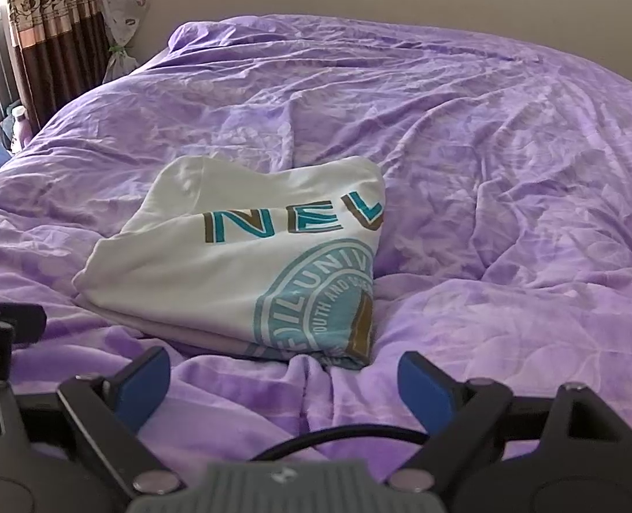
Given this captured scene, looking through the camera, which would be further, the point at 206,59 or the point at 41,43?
the point at 41,43

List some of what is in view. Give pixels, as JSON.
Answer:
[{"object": "black cable", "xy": [339, 432]}]

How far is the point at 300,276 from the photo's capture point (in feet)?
1.172

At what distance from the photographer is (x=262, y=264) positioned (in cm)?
36.6

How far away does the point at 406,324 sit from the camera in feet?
1.039

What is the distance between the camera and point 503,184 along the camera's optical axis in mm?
582

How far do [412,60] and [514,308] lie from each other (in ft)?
3.035

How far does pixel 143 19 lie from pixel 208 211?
2098mm

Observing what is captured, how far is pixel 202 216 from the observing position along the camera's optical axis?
42.0 centimetres

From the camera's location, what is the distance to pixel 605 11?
1.568m

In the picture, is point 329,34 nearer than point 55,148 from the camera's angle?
No

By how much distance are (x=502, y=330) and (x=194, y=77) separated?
760 mm

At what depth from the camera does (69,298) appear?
330mm

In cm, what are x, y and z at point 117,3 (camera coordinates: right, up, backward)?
(-97.7, 128.6, -173.0)

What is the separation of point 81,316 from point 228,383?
138 millimetres

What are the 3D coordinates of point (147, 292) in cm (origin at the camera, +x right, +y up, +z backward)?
(-13.9, -3.0, -33.7)

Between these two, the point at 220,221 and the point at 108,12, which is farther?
the point at 108,12

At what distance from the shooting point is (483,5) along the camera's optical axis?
172.7 centimetres
